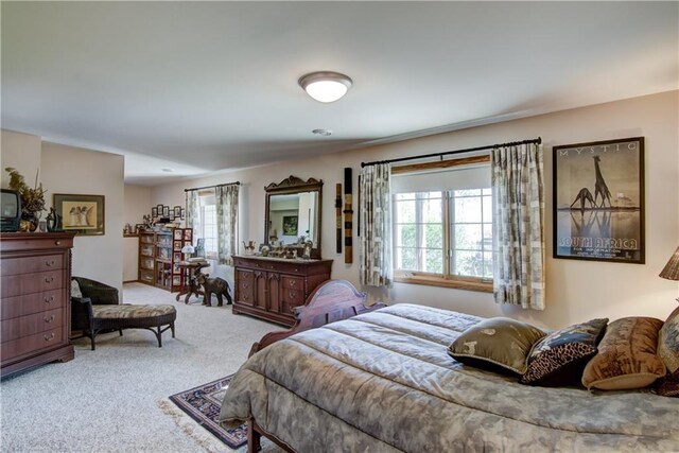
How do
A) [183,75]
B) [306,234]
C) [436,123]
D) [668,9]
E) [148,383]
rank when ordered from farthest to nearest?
[306,234] → [436,123] → [148,383] → [183,75] → [668,9]

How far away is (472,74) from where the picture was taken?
244 cm

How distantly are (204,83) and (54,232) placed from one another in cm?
229

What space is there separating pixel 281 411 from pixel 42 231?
3.44m

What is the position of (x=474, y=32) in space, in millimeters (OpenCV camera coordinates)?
(732, -1051, 1902)

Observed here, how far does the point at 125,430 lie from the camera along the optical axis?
2.33 meters

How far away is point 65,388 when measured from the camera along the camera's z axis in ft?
9.58

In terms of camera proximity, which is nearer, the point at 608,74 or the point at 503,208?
the point at 608,74

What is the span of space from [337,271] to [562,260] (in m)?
2.68

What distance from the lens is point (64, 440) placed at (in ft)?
7.29

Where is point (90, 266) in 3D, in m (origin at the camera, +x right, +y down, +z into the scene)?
(-3.42, 0.55, 4.83)

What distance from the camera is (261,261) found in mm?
5168

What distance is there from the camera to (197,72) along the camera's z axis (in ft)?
7.81

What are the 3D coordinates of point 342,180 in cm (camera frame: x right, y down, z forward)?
(4, -63, 486)

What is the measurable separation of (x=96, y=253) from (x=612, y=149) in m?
6.06

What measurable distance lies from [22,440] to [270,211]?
404 cm

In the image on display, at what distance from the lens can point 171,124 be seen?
357 centimetres

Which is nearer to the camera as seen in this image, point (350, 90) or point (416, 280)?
point (350, 90)

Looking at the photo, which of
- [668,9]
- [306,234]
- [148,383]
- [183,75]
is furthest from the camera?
[306,234]

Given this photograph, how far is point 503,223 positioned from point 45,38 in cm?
362

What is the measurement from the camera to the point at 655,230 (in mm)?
2715

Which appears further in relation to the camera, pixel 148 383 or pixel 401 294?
pixel 401 294

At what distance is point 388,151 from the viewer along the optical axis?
4.38 metres
